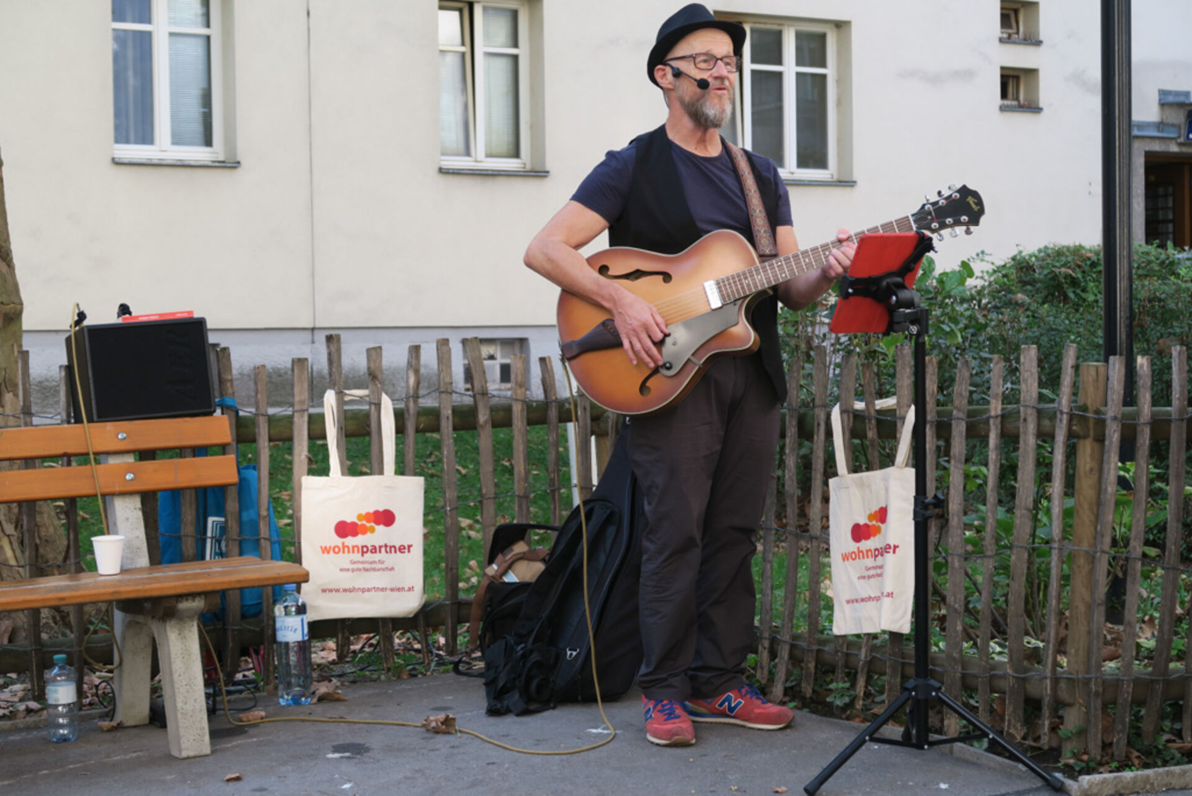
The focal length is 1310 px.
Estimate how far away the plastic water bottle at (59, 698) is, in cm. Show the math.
Endpoints: (59, 653), (64, 741)
Real size ≈ 30.1 cm
Apparent size = √((64 − 59)² + (741 − 653)²) = 88 px
Depth = focal length × real size ÷ apparent size = 1310 × 30.1 ÷ 88 = 448.1 cm
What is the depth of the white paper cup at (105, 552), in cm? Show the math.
Endpoints: (108, 534), (108, 575)
Real size ≈ 13.2 cm
Apparent size = 575 − 534 = 41 px
Depth = focal length × real size ÷ apparent size = 1310 × 13.2 ÷ 41 = 421.8 cm
